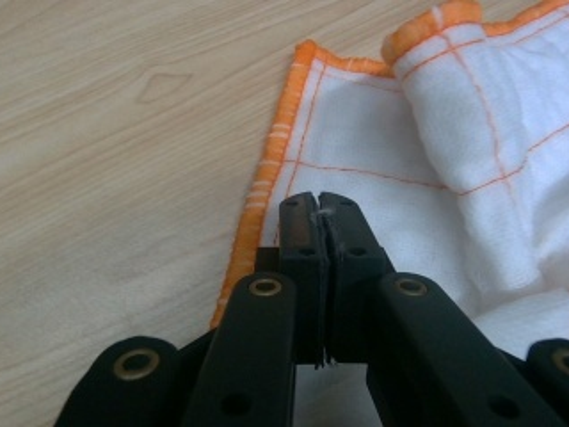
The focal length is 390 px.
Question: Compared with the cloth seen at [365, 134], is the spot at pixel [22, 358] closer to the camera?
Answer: yes

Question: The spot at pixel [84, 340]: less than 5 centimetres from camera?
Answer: no

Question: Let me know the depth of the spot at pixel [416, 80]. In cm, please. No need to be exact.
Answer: 13 centimetres

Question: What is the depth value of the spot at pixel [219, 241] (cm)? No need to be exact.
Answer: 11 centimetres

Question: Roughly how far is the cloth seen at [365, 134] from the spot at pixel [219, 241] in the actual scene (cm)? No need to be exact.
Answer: 6 centimetres

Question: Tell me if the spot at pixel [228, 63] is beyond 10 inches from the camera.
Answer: no

